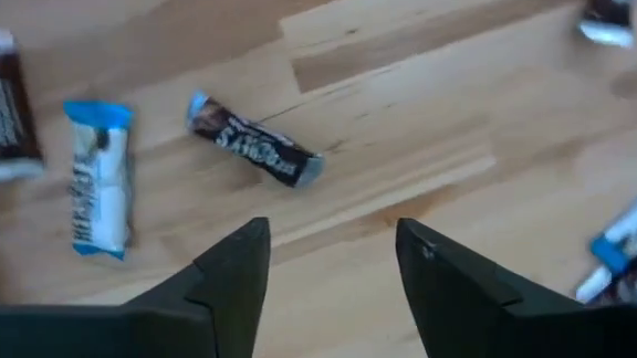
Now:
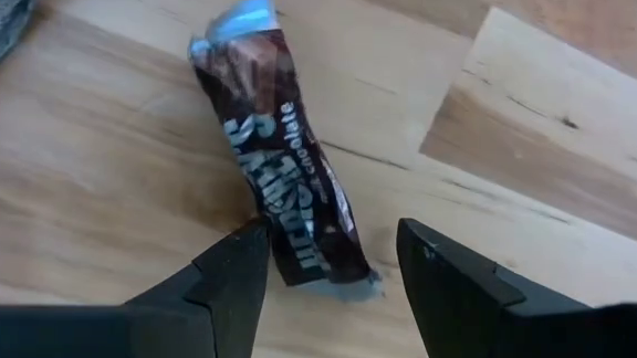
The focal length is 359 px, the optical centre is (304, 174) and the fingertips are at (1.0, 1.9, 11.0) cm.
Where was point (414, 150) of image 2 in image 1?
[299, 94]
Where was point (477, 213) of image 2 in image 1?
[350, 97]
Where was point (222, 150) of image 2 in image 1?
[225, 155]
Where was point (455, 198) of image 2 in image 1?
[335, 98]
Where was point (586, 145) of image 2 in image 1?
[366, 33]
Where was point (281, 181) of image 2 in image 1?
[252, 147]
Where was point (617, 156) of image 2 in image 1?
[385, 26]
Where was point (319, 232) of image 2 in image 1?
[282, 155]
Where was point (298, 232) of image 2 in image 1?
[276, 162]
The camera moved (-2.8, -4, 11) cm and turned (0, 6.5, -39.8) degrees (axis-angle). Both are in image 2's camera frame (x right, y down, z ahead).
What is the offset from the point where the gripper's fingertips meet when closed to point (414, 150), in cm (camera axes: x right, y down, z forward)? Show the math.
Match in image 1: (299, 94)
Lens distortion: small
With the camera's turn undone = (299, 94) rotated by (0, -6.5, 39.8) degrees = (314, 96)
Disparity in x = 314 - 414 = -100 px
Pixels from centre = 314 - 304 = 10 px
Depth = (focal length · move right - pixels from centre · move ahead) / disparity = (359 · (-2.8) - 10 · 11) / (-100) = (-1005.2 - 110) / (-100) = -1115.2 / (-100) = 11.2 cm
Right of the camera = (x - centre x) · depth / focal length = (414 - 304) · 11.2 / 359 = 3.4 cm
Down from the camera = (y - centre y) · depth / focal length = (150 - 174) · 11.2 / 359 = -0.7 cm
From the fingertips = (right, down, depth) - fingertips = (3.4, -0.7, 11.2) - (1.0, 1.9, 11.0) = (2.4, -2.6, 0.2) cm
Between the fingers? no
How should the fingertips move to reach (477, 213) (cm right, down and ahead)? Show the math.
Match in image 1: (350, 97)
Lens distortion: small
With the camera's turn undone = (350, 97) rotated by (0, -6.5, 39.8) degrees = (350, 131)
Disparity in x = 350 - 477 = -127 px
Pixels from centre = 350 - 304 = 46 px
Depth = (focal length · move right - pixels from centre · move ahead) / disparity = (359 · (-2.8) - 46 · 11) / (-127) = (-1005.2 - 506) / (-127) = -1511.2 / (-127) = 11.9 cm
Right of the camera = (x - centre x) · depth / focal length = (477 - 304) · 11.9 / 359 = 5.7 cm
Down from the camera = (y - centre y) · depth / focal length = (213 - 174) · 11.9 / 359 = 1.3 cm
From the fingertips = (right, down, depth) - fingertips = (5.7, 1.3, 11.9) - (1.0, 1.9, 11.0) = (4.7, -0.6, 0.9) cm
Between the fingers? maybe
